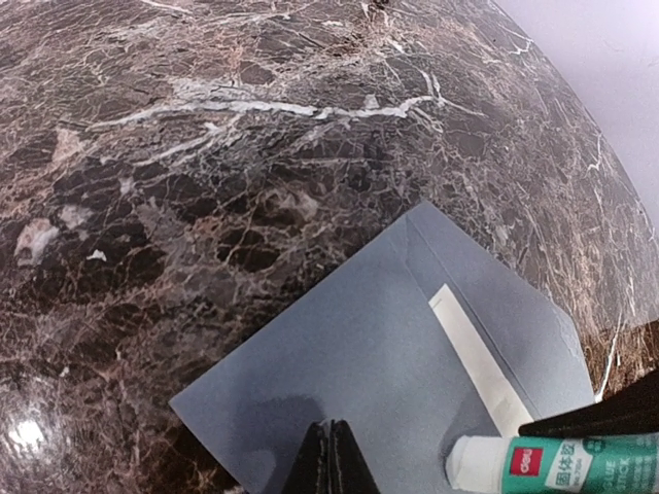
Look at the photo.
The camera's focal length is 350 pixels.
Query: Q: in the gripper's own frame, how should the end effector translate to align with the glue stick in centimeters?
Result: right: 5.2 and down: 1.6
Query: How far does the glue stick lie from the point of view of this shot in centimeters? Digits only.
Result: 9.3
